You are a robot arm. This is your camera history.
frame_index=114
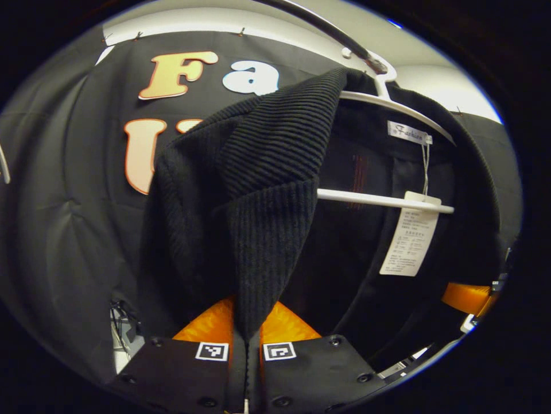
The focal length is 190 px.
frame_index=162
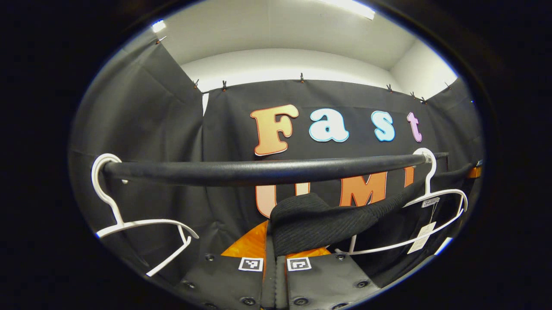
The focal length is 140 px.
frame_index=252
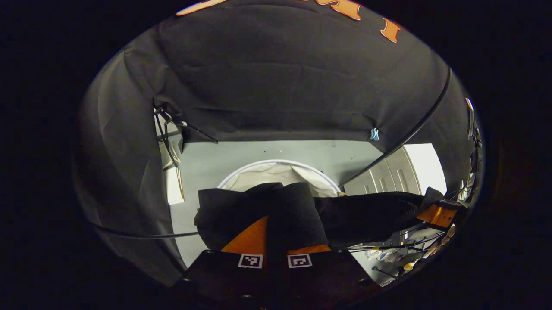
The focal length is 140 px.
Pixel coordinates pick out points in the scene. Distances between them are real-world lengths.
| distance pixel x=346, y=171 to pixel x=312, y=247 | 1.02 m |
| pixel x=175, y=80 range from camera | 0.42 m |
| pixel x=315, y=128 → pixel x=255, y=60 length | 0.61 m |
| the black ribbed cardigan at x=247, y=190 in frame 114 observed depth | 0.10 m |
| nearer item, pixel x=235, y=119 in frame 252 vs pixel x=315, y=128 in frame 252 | pixel x=235, y=119 in frame 252 |
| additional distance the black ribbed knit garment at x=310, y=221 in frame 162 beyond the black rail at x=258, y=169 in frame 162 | 0.02 m |
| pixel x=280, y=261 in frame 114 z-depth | 0.09 m |
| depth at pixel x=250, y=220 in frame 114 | 0.09 m |
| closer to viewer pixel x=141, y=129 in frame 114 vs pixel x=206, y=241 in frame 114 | pixel x=206, y=241 in frame 114 |
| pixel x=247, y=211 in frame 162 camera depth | 0.69 m |
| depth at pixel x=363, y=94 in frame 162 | 0.75 m |
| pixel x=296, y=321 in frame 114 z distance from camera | 0.09 m |
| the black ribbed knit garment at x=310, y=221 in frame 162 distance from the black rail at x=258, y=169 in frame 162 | 0.08 m |
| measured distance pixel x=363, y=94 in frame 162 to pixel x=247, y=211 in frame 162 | 1.17 m |
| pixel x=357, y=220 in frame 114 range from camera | 0.15 m |
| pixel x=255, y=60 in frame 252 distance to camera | 0.43 m |
